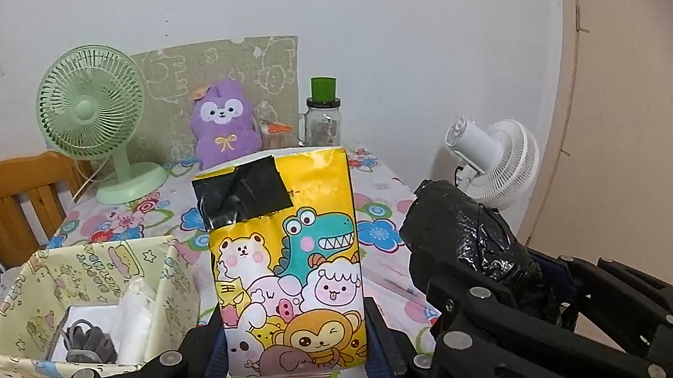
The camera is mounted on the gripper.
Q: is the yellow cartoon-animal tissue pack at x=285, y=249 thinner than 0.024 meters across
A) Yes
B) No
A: B
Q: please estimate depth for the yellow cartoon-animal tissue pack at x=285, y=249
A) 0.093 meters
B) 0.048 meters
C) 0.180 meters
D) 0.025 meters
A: A
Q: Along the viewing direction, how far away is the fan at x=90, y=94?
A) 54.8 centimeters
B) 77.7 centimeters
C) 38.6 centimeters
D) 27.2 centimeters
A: C
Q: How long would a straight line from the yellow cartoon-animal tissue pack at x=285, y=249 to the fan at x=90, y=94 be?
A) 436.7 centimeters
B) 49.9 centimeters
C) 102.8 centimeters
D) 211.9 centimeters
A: B
